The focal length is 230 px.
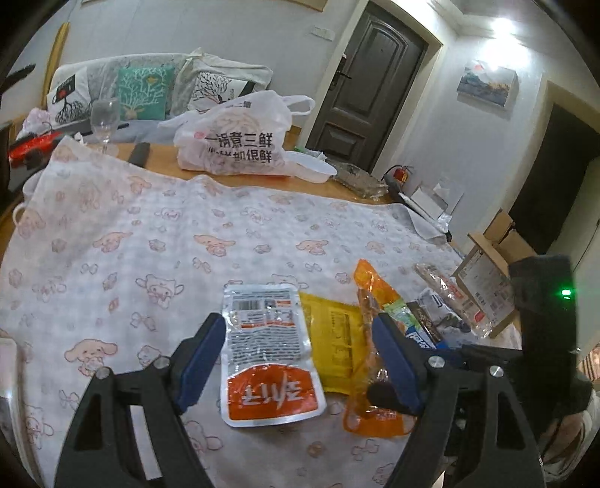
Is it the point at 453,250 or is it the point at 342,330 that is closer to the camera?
the point at 342,330

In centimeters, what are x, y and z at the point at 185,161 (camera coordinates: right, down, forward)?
(-20.1, -16.3, 34.7)

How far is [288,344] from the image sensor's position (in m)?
0.165

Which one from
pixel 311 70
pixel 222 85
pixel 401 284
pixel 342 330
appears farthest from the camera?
pixel 311 70

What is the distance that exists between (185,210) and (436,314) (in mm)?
338

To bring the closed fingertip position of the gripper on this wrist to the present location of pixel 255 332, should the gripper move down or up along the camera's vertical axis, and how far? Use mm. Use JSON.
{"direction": "down", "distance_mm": 28}

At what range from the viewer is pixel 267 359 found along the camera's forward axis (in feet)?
0.498

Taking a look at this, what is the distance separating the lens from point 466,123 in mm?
1377

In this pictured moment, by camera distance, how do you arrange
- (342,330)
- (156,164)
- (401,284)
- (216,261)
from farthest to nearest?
1. (156,164)
2. (401,284)
3. (216,261)
4. (342,330)

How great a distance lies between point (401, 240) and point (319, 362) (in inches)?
14.48

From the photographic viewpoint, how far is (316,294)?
0.797 feet

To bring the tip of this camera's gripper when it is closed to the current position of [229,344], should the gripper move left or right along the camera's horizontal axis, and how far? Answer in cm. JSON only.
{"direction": "left", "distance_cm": 5.4}

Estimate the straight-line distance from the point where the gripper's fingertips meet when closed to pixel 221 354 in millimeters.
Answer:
76

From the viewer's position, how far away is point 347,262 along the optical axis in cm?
31.2

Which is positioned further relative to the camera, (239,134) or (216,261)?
(239,134)

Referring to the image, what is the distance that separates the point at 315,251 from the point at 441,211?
447 mm

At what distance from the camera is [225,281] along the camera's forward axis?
0.211 metres

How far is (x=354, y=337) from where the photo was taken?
19.0 cm

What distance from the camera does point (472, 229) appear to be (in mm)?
1451

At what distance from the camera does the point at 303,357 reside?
0.157 m

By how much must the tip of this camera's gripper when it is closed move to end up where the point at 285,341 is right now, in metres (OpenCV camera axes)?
(-0.010, 0.032, 0.036)

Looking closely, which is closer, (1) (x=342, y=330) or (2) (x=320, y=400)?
(2) (x=320, y=400)

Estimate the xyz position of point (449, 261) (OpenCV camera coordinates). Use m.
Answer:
(0.368, 0.020, 0.476)

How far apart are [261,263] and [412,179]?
7.430ft

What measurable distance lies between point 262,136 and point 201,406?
0.374m

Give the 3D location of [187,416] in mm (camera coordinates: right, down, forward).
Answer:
(-71, 103, 105)

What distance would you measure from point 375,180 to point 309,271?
51.2 cm
